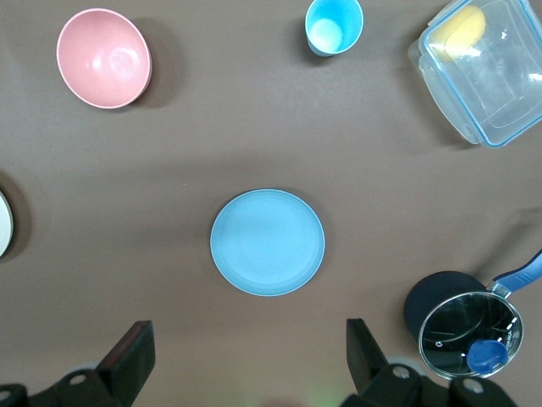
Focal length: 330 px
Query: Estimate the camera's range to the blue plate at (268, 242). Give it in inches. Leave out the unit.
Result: 23.3
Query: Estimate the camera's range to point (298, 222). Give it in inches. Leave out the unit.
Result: 22.9
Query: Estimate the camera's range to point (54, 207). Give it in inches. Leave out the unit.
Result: 23.2
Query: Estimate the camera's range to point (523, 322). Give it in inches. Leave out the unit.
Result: 24.6
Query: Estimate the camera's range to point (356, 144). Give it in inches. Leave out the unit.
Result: 21.7
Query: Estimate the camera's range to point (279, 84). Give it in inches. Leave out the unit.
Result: 20.8
